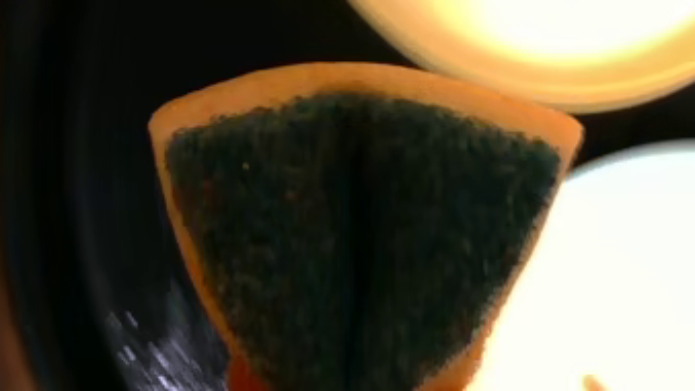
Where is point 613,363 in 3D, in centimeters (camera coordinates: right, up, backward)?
(8.5, -5.3, -21.5)

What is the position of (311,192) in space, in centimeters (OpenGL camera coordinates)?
(-0.4, 0.0, -7.7)

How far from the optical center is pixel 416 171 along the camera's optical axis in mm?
79

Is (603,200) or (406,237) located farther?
(603,200)

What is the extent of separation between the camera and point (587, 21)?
0.662 feet

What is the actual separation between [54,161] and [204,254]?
0.392 feet

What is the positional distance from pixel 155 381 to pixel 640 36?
0.178 m

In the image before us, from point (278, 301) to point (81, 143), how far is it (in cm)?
12.7

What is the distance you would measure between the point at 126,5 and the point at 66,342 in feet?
0.308

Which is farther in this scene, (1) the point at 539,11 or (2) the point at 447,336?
(1) the point at 539,11

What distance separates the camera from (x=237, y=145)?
0.253 ft

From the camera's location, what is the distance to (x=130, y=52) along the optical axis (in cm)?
18.5

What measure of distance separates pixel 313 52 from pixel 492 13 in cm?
5.4

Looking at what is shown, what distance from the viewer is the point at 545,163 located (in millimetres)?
80

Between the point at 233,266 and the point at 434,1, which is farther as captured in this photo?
the point at 434,1

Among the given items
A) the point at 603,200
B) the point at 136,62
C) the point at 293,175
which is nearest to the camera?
the point at 293,175

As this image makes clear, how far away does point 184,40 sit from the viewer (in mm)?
188

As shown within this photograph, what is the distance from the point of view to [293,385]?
79 millimetres

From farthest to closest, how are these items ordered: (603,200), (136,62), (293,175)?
(603,200)
(136,62)
(293,175)

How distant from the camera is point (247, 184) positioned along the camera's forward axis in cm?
7.7

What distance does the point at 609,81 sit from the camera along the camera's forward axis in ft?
0.650

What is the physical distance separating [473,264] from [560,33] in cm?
14.2

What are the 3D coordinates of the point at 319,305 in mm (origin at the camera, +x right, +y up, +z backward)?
(-3, -13, -79)
